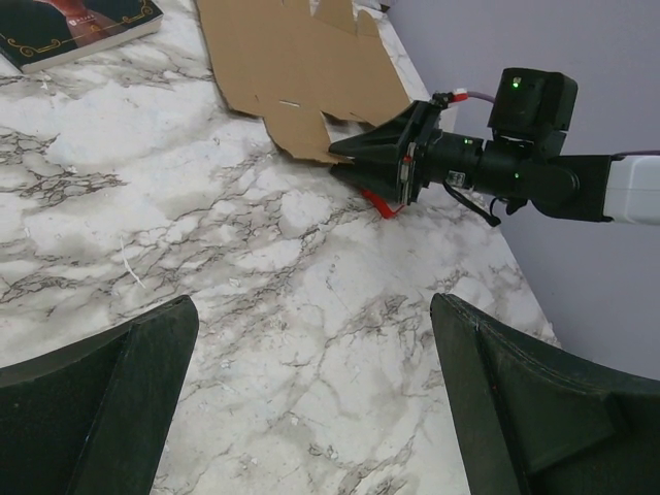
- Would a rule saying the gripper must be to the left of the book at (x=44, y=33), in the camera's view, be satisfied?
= no
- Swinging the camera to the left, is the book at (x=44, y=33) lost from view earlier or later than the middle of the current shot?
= later
